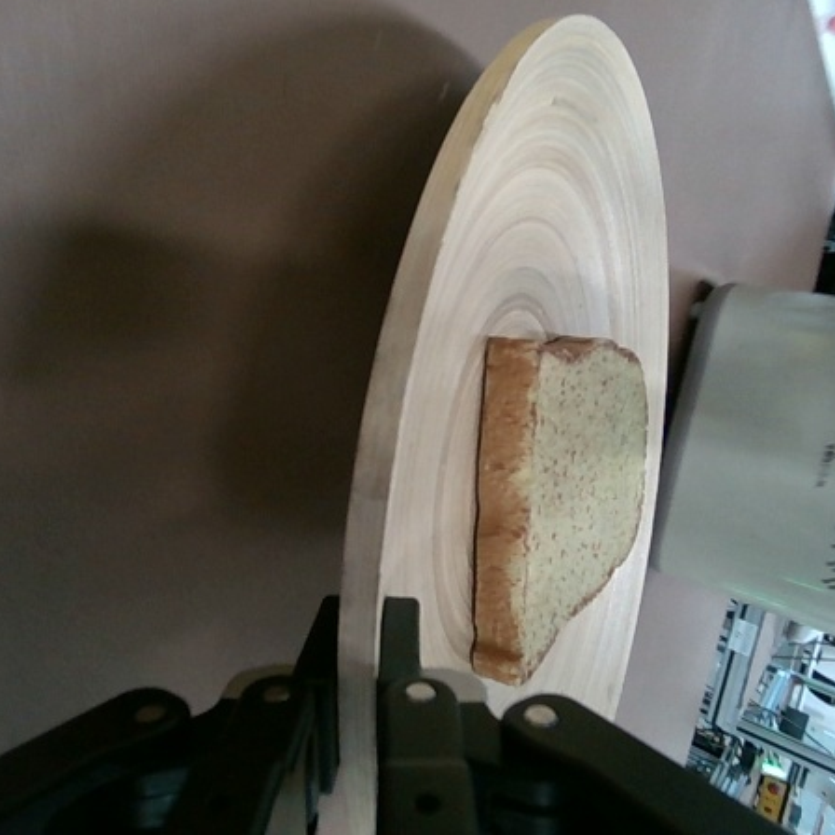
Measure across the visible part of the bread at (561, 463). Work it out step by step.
Actual size ≈ 11.4 cm
Opposite edges: (554, 640), (566, 338)
Apparent size = √((566 - 554)² + (640 - 338)²) = 302 px
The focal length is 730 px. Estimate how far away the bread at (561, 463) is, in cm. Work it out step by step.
Depth = focal length × actual size / apparent size = 730 × 11.4 / 302 = 27.6 cm
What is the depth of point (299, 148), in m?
0.19
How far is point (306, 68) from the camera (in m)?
0.18
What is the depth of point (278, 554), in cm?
21.6
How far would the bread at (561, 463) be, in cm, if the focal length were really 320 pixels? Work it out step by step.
Depth = focal length × actual size / apparent size = 320 × 11.4 / 302 = 12.1 cm
